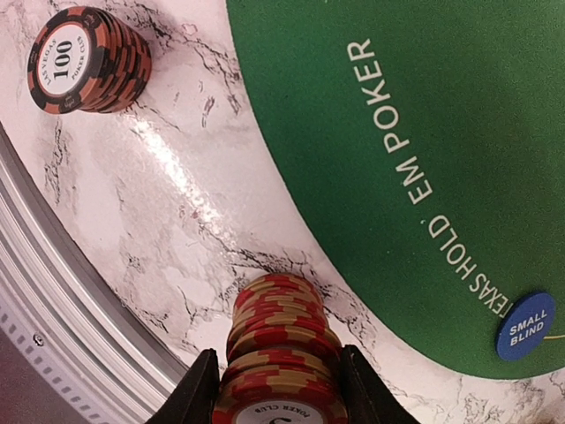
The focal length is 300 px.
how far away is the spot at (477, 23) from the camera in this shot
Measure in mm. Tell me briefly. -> It's about 98 millimetres away.
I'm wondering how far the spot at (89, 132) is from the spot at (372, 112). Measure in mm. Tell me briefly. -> Estimated: 126 millimetres.
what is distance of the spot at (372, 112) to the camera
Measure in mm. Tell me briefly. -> Approximately 112 millimetres.
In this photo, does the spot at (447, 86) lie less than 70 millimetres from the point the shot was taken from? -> no
